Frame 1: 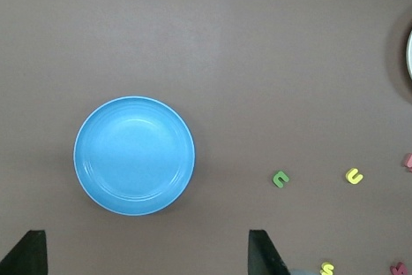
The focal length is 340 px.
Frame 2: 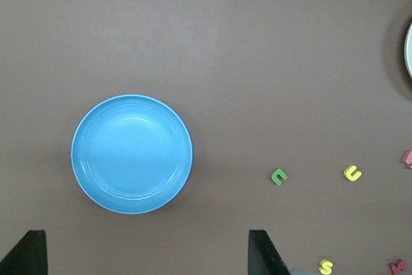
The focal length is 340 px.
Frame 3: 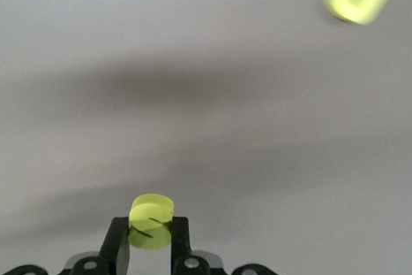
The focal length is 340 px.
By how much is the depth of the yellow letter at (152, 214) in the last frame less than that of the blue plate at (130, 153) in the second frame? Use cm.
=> 43.2 centimeters
